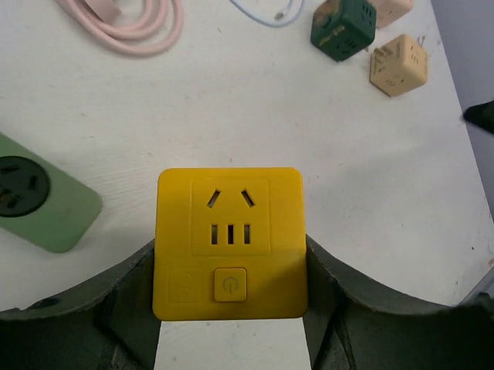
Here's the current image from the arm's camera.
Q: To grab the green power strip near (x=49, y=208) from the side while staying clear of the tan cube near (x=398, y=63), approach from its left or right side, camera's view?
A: left
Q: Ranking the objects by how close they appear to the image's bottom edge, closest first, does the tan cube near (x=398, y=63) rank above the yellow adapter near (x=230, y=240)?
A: no
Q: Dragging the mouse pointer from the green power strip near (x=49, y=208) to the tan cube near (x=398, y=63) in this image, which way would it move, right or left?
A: right
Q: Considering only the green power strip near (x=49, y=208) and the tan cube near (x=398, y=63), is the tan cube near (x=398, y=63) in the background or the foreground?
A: the background
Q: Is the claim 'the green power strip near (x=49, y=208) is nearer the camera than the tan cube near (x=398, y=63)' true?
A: yes
